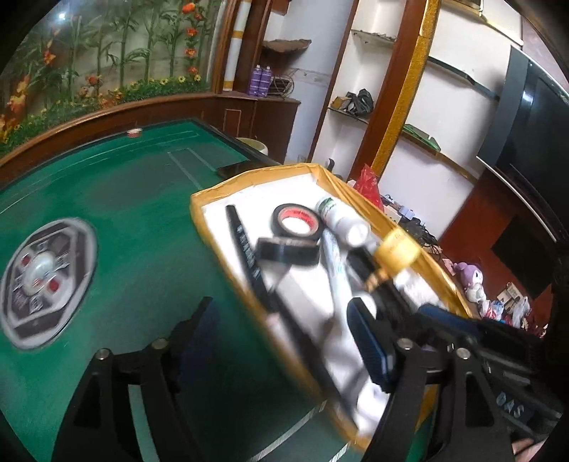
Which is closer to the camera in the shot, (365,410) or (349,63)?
(365,410)

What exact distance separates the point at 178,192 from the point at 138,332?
8.05 inches

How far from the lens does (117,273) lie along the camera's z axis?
0.171 meters

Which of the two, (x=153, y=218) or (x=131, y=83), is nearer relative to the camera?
(x=153, y=218)

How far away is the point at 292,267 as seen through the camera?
17.7cm

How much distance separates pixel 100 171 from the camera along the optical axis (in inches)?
11.17

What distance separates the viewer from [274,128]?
138.6 centimetres

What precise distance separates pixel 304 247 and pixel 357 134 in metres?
1.224

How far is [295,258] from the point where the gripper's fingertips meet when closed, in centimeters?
5.5

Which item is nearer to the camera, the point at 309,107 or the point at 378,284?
the point at 378,284

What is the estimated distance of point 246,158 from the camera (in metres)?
0.397

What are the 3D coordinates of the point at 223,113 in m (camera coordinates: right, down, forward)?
(-0.370, -0.789, 1.167)

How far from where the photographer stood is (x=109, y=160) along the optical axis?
0.315 meters

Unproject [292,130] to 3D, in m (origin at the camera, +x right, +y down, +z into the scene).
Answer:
(0.077, -0.837, 1.520)

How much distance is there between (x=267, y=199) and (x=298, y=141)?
144.7cm

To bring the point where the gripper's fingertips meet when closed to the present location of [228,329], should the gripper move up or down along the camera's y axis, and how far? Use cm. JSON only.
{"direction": "down", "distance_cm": 3.9}

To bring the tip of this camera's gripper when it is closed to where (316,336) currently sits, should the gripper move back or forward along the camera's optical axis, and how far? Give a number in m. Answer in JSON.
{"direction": "forward", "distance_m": 0.024}

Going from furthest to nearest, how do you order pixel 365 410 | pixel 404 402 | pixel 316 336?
1. pixel 316 336
2. pixel 365 410
3. pixel 404 402

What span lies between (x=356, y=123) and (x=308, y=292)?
1254 mm

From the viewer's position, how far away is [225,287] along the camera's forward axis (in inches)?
7.66

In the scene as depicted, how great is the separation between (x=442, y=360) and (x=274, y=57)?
5.513ft

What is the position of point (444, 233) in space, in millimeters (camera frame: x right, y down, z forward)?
(897, -39, 977)

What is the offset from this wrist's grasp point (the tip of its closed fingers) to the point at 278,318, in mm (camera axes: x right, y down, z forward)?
(-3, 26, 33)

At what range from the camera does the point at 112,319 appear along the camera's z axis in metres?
0.139

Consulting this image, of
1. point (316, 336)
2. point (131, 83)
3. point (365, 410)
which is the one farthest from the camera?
point (131, 83)

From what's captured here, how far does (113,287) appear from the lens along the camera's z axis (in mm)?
160

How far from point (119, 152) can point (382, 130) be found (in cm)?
113.5
